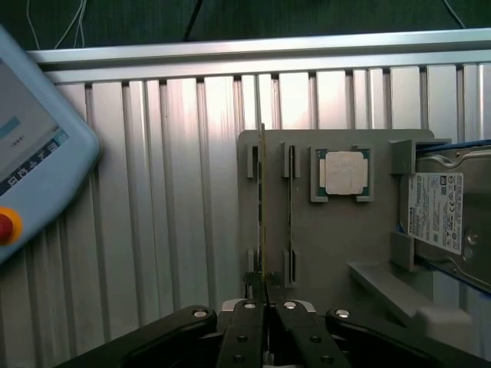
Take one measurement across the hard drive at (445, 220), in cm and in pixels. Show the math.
Real span ~ 10.4 cm
Edges: (445, 145), (445, 272)
Span in pixels = 272 - 145 = 127 px
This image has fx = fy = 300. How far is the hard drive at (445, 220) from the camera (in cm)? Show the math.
Distance from the camera = focal length * real span / span in pixels = 300 * 10.4 / 127 = 24.6 cm
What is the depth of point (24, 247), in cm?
32.7
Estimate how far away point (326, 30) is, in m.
1.130
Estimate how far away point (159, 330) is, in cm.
8.9
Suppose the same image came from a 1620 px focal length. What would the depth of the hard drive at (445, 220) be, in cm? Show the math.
Distance from the camera = focal length * real span / span in pixels = 1620 * 10.4 / 127 = 132.7 cm
